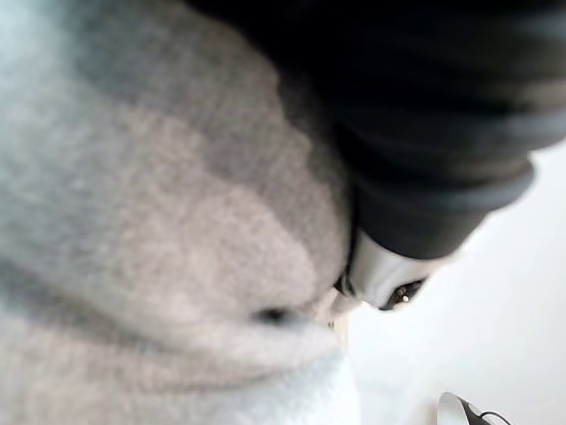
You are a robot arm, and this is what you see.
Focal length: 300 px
### Could you estimate how far pixel x=181, y=227 is from the camera? Reply in plain English.
Pixel x=181, y=227 is at a depth of 0.065m.

### Would you say pixel x=307, y=198 is behind pixel x=50, y=36, depth-wise, from the camera's view? True or false?
true

### How far into the scene is pixel x=377, y=266, counting from the camera? Reply in plain English.
Relative to the camera, pixel x=377, y=266 sits at a depth of 0.076m.

### Estimate the camera's range to pixel x=227, y=191. Reply in plain English.
The depth at pixel x=227, y=191 is 0.068m.

### Quick one: depth of pixel x=222, y=91? Reply in plain English.
The estimated depth of pixel x=222, y=91 from the camera is 0.062m.

### What distance is pixel x=16, y=176 from the camera at? Reply in plain English.
The depth at pixel x=16, y=176 is 0.052m.

### Estimate the true distance between pixel x=222, y=91 and pixel x=307, y=198. Reply in plain English.
The distance separating pixel x=222, y=91 and pixel x=307, y=198 is roughly 0.030m.

### How far is pixel x=16, y=176 away from pixel x=50, y=36? Reply in plain English.
The real-world distance between pixel x=16, y=176 and pixel x=50, y=36 is approximately 0.024m.

